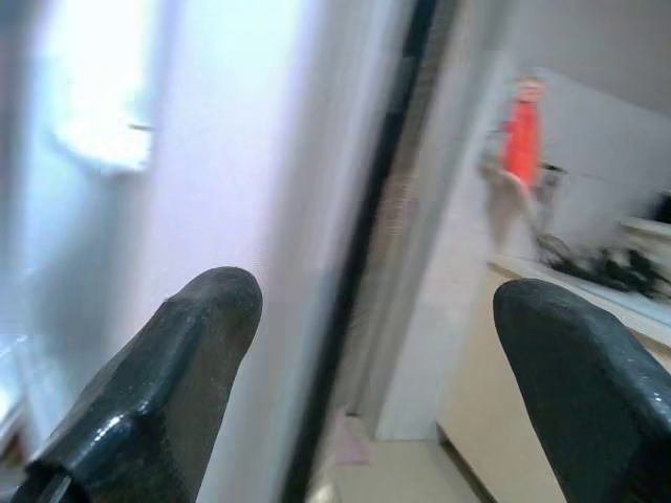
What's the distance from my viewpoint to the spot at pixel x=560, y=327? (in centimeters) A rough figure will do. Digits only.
8
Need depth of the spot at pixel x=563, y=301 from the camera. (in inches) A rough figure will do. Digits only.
3
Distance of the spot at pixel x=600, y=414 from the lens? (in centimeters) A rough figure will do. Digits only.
7
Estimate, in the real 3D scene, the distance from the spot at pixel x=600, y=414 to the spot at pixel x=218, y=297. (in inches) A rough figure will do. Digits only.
3
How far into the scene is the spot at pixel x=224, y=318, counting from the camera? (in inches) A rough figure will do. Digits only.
3
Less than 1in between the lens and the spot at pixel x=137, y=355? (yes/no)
no
